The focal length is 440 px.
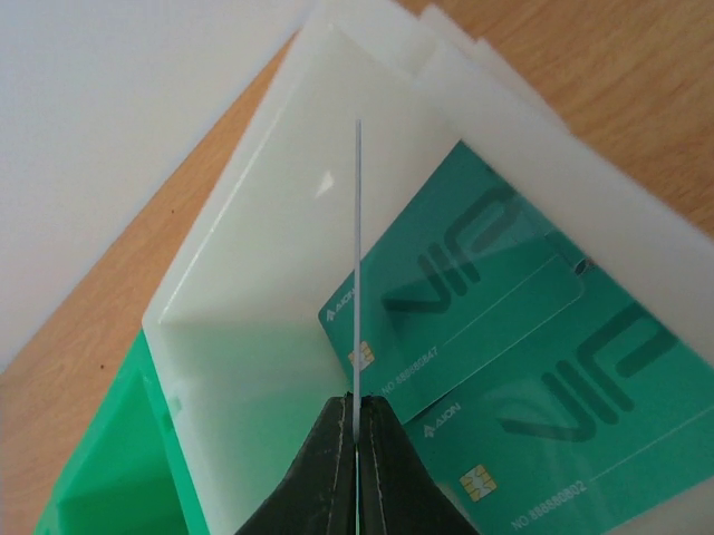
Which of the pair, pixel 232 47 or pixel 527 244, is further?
pixel 232 47

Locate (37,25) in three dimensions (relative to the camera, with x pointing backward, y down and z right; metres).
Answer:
(-0.191, -0.105, -0.139)

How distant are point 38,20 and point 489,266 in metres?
0.215

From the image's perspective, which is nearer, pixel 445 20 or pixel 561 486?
pixel 445 20

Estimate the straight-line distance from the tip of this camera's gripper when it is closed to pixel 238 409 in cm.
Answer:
4.9

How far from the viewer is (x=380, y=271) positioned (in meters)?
0.157

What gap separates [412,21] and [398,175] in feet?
0.195

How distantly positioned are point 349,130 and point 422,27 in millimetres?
41

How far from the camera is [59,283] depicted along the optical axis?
0.429 m

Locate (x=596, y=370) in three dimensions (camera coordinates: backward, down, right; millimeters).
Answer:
(-117, 29, 65)

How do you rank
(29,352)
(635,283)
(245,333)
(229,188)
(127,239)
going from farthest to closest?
(29,352) → (127,239) → (245,333) → (229,188) → (635,283)

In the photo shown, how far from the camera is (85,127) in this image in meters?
0.253

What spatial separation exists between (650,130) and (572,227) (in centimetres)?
8.4

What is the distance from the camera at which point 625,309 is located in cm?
11.3

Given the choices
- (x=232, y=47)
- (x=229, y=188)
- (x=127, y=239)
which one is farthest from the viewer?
(x=127, y=239)

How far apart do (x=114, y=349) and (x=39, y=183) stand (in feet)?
0.481

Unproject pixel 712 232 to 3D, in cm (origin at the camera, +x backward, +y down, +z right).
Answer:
(-11.0, -0.8, 9.1)

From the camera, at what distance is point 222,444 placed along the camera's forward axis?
0.118m

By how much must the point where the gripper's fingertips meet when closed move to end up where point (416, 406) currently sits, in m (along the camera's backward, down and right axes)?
(-0.049, 0.013, 0.020)

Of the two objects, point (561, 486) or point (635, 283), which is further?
point (561, 486)

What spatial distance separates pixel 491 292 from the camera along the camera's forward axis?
13.0 centimetres

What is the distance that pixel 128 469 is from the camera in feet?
0.647

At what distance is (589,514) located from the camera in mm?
118

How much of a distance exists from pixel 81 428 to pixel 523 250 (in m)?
0.439

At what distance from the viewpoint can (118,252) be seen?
0.370 meters

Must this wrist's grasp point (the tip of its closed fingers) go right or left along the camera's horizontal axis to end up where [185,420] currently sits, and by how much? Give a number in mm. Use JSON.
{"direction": "left", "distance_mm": 47}

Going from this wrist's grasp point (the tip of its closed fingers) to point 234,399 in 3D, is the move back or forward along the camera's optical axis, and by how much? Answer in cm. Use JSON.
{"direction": "forward", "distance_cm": 3.5}
